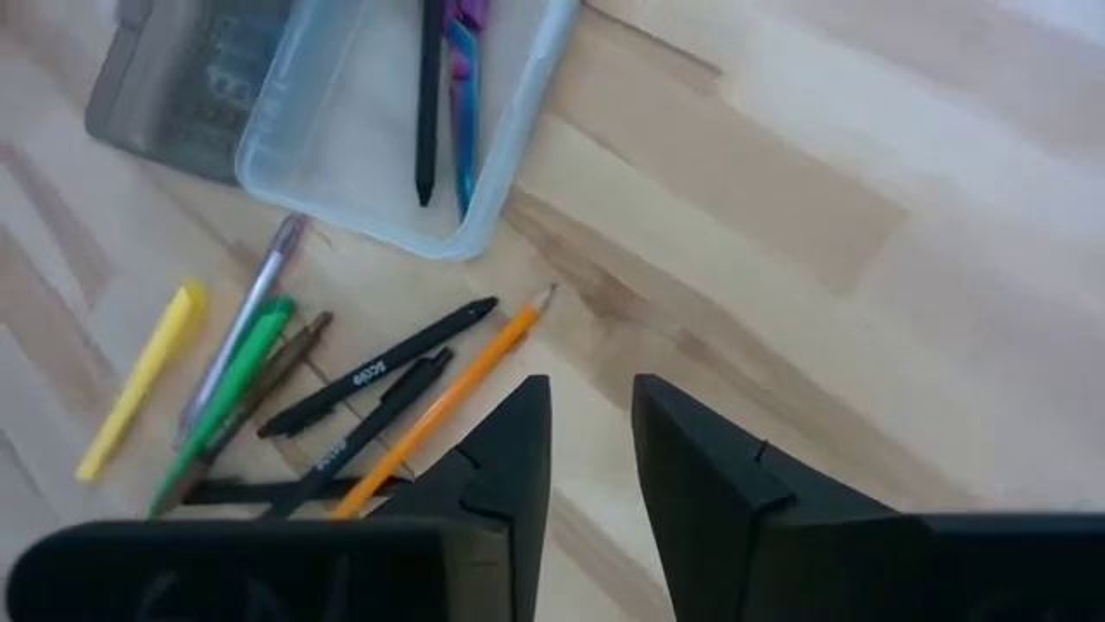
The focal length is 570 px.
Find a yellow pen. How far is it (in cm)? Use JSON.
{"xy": [142, 380], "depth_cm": 31.3}
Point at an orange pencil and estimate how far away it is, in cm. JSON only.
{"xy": [449, 406], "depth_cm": 25.8}
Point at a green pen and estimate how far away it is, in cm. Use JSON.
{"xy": [233, 398], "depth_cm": 29.6}
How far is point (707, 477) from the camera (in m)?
0.07
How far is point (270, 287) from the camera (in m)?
0.30
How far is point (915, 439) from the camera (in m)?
0.21
